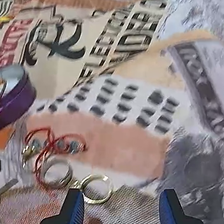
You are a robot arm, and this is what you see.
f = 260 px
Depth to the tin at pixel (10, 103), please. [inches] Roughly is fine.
~10 inches
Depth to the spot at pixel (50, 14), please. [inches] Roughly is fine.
~21 inches
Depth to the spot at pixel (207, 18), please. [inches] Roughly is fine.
~12 inches
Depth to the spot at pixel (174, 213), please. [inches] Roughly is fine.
~4 inches
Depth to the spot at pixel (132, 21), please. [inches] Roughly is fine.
~14 inches
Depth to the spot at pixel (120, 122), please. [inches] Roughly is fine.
~8 inches
